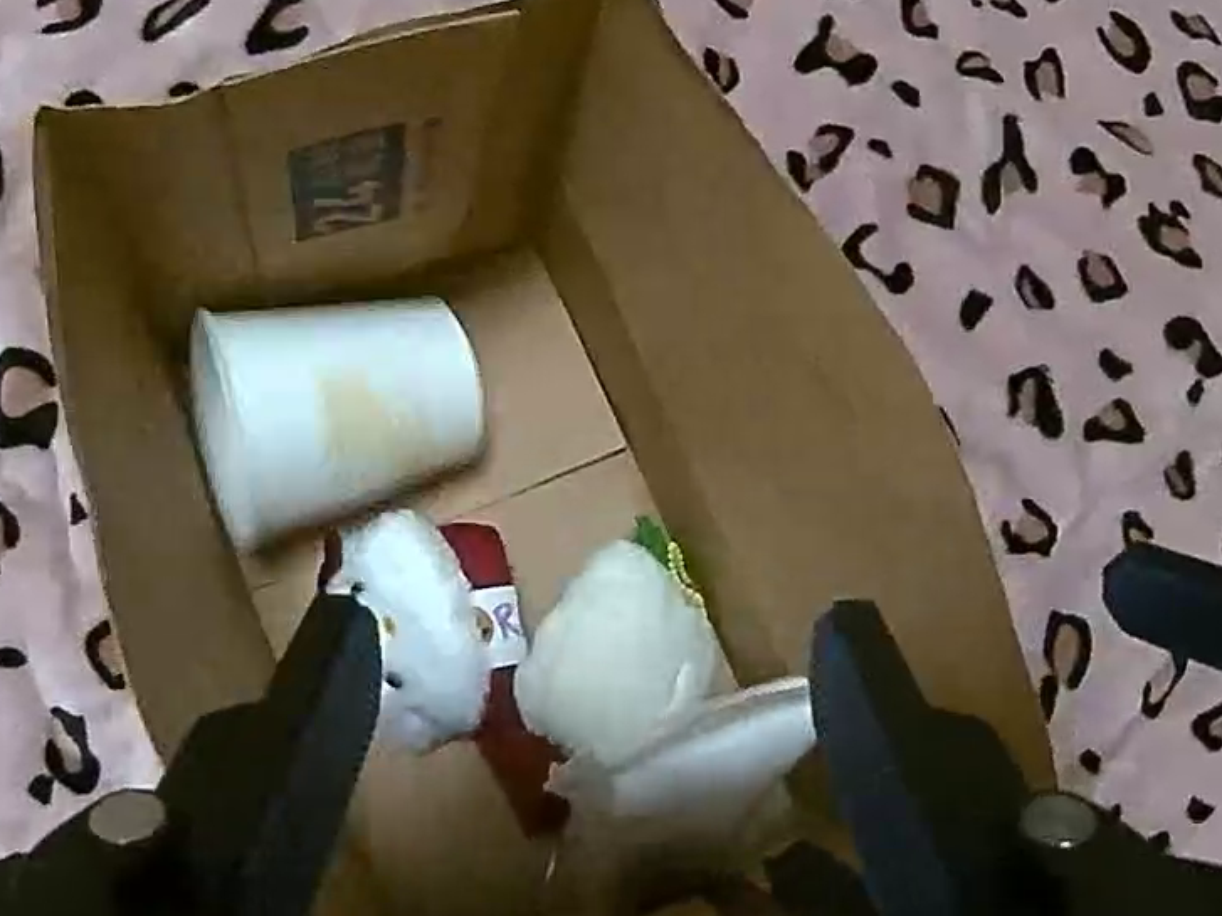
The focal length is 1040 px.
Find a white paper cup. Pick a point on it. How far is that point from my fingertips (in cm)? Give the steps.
Where the fingertips would meet: at (589, 608), depth ≈ 13.1 cm
White paper cup: at (325, 405), depth ≈ 29.0 cm
Forward = object depth - fingertip depth = 29.0 - 13.1 = 15.9 cm
Right of the fingertips ≈ -7.6 cm
Down from the fingertips ≈ -1.6 cm
Straight-line distance = sqrt(forward^2 + right^2 + down^2) = sqrt(15.9^2 + (-7.6)^2 + (-1.6)^2) = 17.7 cm
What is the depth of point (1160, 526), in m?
0.405
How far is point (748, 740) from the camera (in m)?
0.238
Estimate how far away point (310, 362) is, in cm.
29.3
